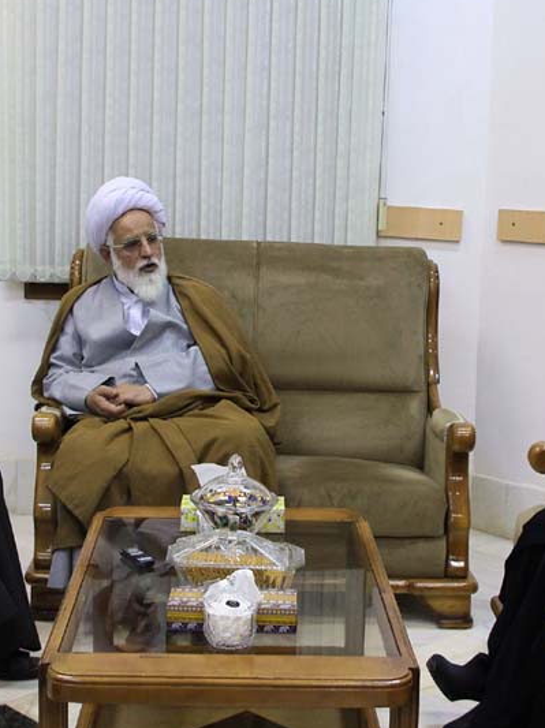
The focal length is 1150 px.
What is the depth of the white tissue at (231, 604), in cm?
222.7
